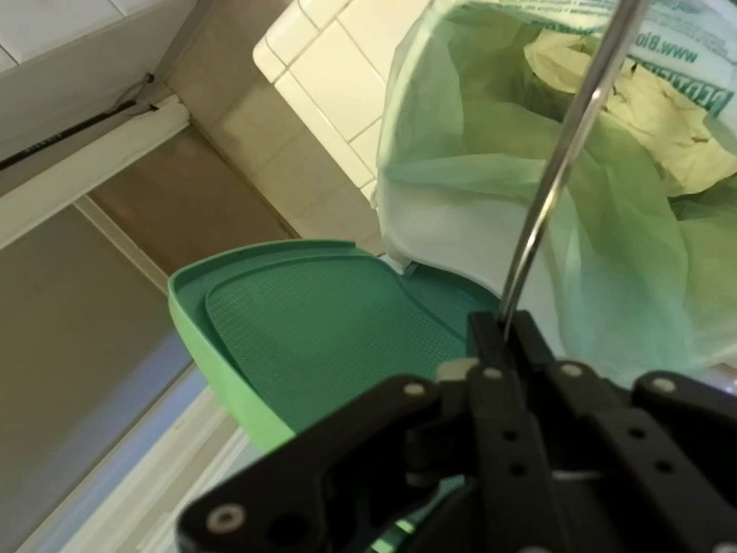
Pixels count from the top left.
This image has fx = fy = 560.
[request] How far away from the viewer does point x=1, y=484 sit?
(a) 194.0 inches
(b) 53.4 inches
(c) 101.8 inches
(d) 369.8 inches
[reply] c
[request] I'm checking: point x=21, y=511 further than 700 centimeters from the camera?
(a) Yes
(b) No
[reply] b
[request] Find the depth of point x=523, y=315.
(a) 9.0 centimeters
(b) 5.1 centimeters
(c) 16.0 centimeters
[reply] c
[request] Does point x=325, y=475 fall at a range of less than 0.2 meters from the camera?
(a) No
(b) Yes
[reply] b
